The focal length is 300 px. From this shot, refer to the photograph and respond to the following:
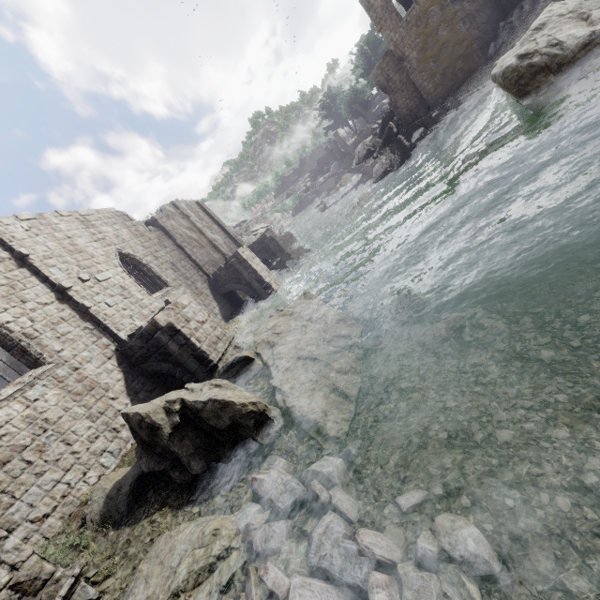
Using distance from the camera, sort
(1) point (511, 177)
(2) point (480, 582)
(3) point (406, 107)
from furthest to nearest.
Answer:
(3) point (406, 107)
(1) point (511, 177)
(2) point (480, 582)

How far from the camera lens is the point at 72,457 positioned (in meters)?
8.75

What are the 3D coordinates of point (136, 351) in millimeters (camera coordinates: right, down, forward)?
(-6535, 2041, 11984)

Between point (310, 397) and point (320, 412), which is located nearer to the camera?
point (320, 412)

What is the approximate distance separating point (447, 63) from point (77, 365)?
32.8 meters

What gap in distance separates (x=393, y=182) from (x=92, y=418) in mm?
26089

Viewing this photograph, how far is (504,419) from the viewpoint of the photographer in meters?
4.55

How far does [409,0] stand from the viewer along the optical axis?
2727 cm

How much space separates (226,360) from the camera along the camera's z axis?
40.5 feet

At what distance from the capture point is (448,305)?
305 inches

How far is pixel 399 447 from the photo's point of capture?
5.18m

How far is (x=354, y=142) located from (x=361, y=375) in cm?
4995

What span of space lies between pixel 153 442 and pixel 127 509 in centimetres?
179

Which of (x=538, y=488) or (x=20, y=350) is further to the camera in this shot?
(x=20, y=350)

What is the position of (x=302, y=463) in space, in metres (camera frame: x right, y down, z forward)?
(0.05, 3.31, 6.07)

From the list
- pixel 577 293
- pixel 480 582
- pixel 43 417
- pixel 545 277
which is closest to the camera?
pixel 480 582

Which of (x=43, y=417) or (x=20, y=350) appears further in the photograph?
(x=20, y=350)

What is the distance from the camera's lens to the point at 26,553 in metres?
5.17

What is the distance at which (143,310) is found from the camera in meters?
14.7

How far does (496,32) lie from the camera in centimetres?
2270

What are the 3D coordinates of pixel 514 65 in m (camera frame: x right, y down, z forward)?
(7.85, -8.60, 10.99)

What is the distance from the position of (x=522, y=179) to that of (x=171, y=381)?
626 inches

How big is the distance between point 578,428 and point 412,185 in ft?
66.6
